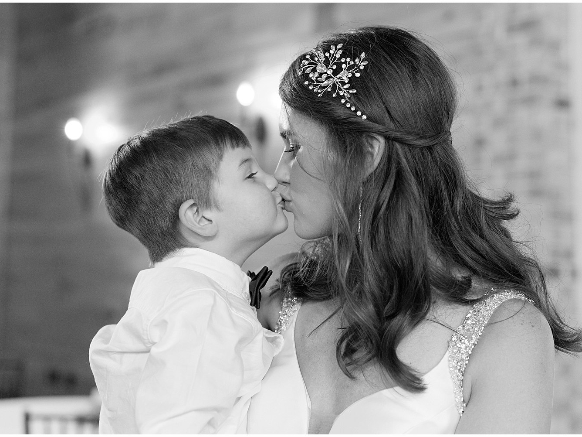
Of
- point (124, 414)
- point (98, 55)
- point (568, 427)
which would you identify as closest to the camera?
point (124, 414)

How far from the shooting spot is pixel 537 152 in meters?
2.92

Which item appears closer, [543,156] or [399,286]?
[399,286]

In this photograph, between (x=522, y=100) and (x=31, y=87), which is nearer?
(x=522, y=100)

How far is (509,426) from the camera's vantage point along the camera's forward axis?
1.18m

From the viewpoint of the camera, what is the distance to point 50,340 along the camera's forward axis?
555 cm

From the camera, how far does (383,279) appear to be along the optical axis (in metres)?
1.43

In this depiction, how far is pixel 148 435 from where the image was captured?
1160 mm

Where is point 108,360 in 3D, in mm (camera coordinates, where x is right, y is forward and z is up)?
(-389, 1336, -302)

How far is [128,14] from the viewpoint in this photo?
514 cm

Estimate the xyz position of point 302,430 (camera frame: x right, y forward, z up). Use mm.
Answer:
(24, 1381, -466)

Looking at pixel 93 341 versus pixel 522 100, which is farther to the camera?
pixel 522 100

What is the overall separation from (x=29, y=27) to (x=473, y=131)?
490 cm

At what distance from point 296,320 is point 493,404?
554 millimetres

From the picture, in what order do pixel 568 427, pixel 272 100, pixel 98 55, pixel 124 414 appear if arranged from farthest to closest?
pixel 98 55
pixel 272 100
pixel 568 427
pixel 124 414

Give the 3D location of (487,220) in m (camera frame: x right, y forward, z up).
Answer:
(0.49, 1.57, 0.00)

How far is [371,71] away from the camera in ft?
4.70

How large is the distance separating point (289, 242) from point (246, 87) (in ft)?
3.18

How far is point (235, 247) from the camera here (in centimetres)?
150

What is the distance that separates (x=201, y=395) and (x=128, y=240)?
147 inches

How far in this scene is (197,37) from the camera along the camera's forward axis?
454 cm

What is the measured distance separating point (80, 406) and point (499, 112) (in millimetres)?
2526

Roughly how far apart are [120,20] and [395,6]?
105 inches
